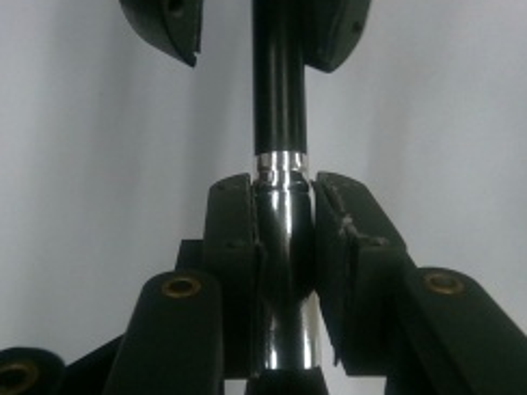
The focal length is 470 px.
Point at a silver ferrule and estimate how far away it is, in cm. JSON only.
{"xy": [286, 301], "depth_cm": 9.1}
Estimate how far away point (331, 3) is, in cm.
10.6
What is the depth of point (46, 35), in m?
0.186
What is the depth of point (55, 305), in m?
0.175
